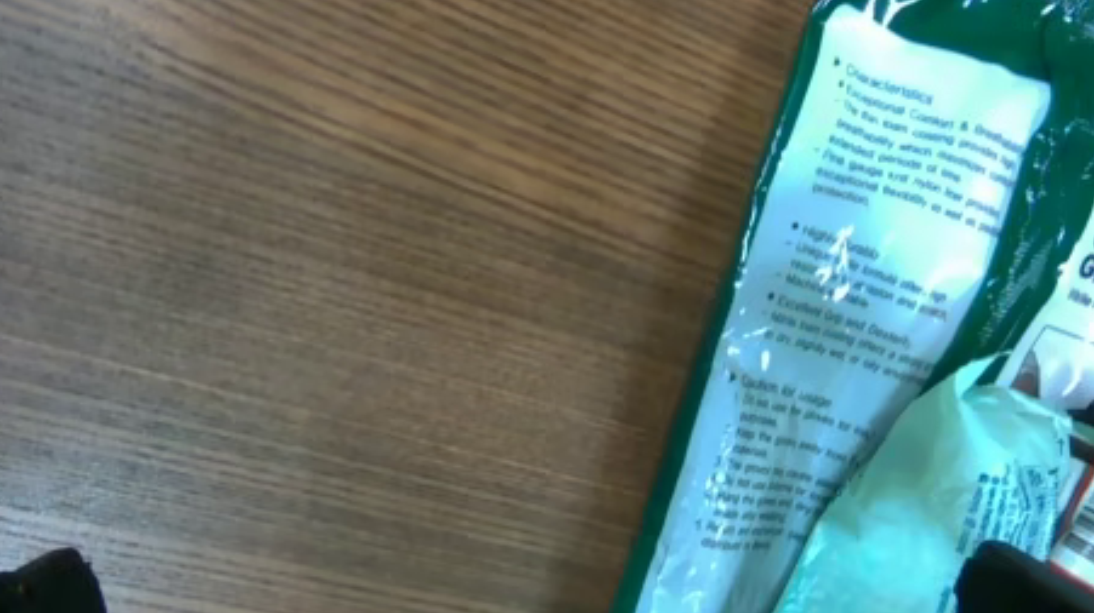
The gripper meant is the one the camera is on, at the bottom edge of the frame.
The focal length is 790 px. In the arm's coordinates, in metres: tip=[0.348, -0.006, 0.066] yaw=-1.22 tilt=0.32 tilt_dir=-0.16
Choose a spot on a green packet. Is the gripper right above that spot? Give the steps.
Green packet: at (1034, 199)
Going straight down, the gripper lands at: (484, 405)
Error right in the image ≈ 0.117 m
Error up in the image ≈ 0.046 m
Image right, in the arm's axes = (cos(yaw), sin(yaw)) = (cos(-1.22), sin(-1.22)) = (0.344, -0.939)
Image up, in the arm's axes = (-sin(yaw), cos(yaw)) = (0.939, 0.344)
Move = error right × image right + error up × image up = 0.117 × (0.344, -0.939) + 0.046 × (0.939, 0.344) = (0.083, -0.094) m
New position = tip + move = (0.348, -0.006) + (0.083, -0.094) = (0.431, -0.100) m
Distance to move = √(0.083² + (-0.094)²) = 0.125 m
Lined up (within 0.02 m)? 0.125 ≥ 0.02, so no
